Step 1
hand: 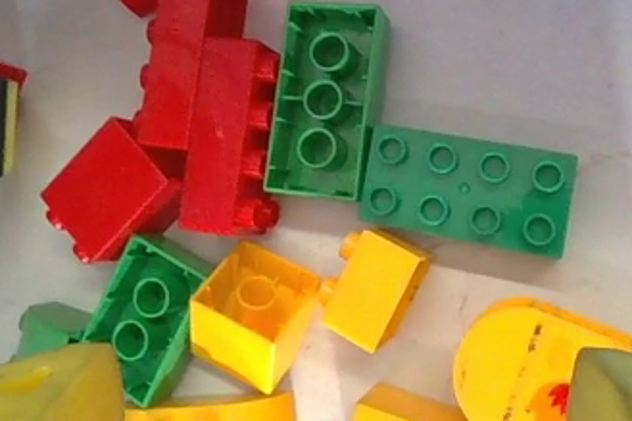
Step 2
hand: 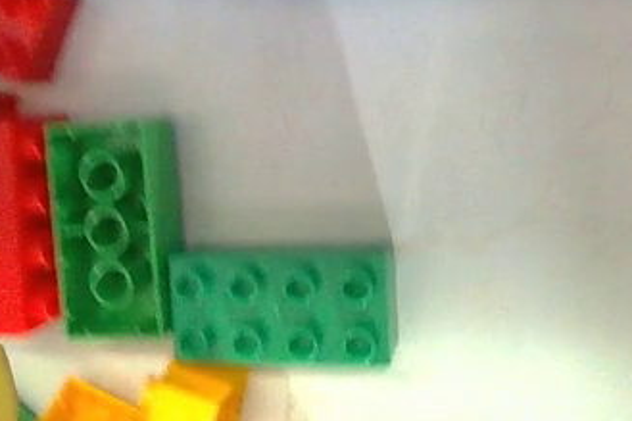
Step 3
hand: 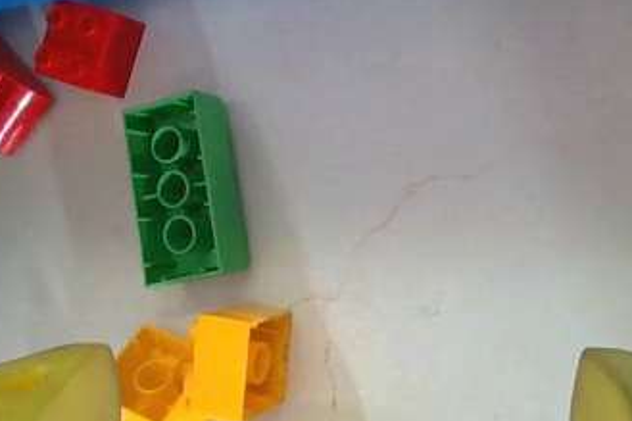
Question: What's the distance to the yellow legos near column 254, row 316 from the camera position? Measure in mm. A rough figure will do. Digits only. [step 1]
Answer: 237

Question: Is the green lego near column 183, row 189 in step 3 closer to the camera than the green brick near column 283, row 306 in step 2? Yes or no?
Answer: no

